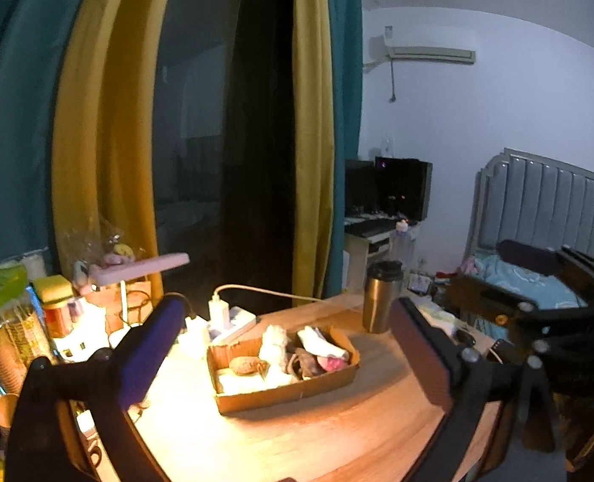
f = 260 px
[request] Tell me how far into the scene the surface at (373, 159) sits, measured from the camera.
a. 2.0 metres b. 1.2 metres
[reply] a. 2.0 metres
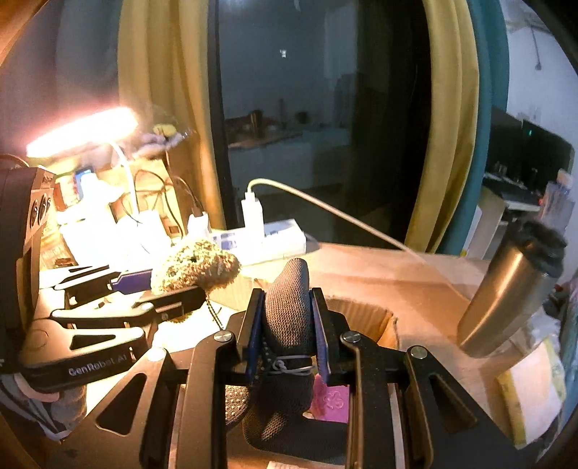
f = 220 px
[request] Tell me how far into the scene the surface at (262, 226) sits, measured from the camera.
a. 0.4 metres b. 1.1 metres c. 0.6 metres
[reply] a. 0.4 metres
